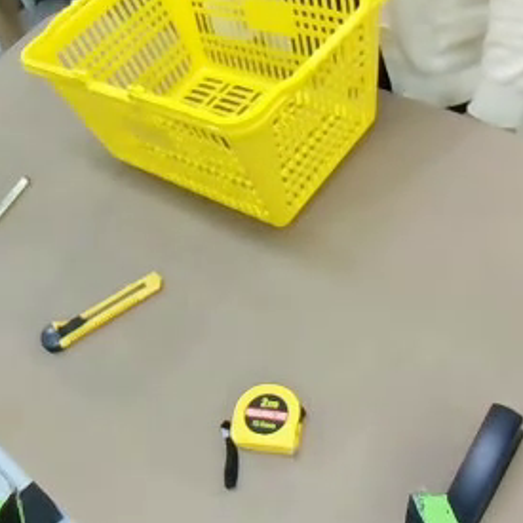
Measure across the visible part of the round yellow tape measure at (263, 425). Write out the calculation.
Actual span: about 7.6 cm
Opposite edges: (227, 446), (301, 404)
Apparent span = sqrt((301 - 227)^2 + (446 - 404)^2) = 85 px
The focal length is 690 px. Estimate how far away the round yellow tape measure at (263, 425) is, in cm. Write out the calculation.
Distance = focal length * actual span / apparent span = 690 * 7.6 / 85 = 61.7 cm
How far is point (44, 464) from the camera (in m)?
0.65
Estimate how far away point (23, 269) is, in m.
0.81
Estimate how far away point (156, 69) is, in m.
0.86
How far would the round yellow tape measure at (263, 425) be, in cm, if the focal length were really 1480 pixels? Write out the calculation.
Distance = focal length * actual span / apparent span = 1480 * 7.6 / 85 = 132.3 cm
